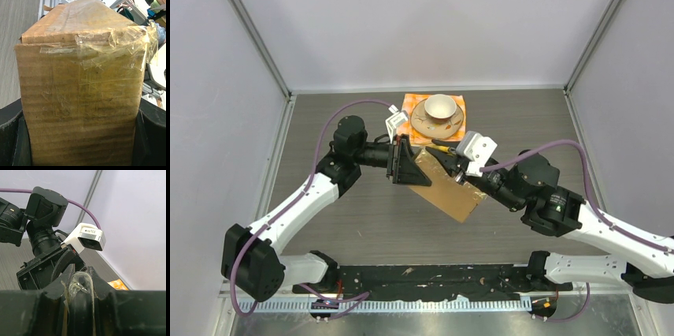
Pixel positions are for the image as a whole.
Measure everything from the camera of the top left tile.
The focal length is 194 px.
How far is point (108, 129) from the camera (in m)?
0.088
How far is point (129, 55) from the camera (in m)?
0.077
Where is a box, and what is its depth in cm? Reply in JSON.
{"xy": [83, 84], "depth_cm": 8.0}
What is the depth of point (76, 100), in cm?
8.2
